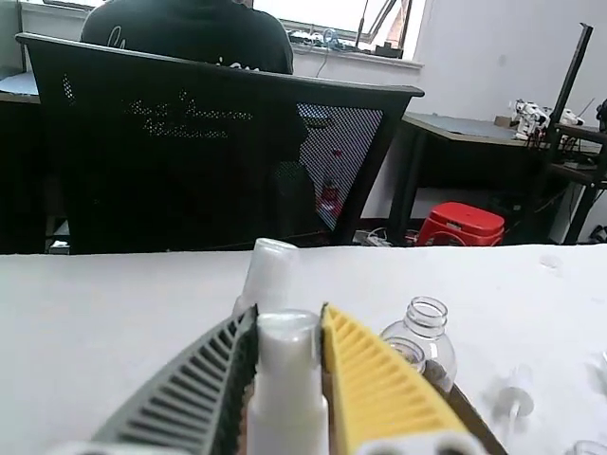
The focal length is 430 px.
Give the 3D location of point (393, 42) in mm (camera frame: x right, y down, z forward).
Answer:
(461, -967, 2215)

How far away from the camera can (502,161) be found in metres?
2.27

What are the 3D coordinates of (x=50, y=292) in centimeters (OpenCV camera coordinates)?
(-24.6, 6.1, 41.8)

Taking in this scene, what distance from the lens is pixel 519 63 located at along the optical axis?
2.31 meters

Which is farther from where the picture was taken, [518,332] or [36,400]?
[518,332]

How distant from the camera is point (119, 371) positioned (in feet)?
1.07

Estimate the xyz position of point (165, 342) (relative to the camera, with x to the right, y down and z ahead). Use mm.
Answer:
(-116, 95, 360)

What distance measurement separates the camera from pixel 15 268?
452 millimetres

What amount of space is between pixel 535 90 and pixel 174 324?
8.436ft

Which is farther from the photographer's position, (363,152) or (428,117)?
(428,117)

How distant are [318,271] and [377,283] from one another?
0.231ft

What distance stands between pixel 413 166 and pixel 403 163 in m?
0.14

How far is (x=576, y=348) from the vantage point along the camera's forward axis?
38.0 cm

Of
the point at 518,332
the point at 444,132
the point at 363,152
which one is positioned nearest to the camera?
the point at 518,332

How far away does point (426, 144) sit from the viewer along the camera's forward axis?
210.3 centimetres

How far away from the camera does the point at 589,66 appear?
7.646 ft

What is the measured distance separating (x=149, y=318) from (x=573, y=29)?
2.74m

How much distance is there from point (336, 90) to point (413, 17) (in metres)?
1.82

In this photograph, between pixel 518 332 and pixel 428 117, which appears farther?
pixel 428 117

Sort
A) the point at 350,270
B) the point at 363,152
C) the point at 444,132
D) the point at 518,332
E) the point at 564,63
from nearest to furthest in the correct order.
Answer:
1. the point at 518,332
2. the point at 350,270
3. the point at 363,152
4. the point at 444,132
5. the point at 564,63

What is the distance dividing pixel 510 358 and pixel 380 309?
0.402 ft

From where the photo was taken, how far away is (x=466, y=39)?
7.209 feet

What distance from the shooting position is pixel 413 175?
6.995 ft
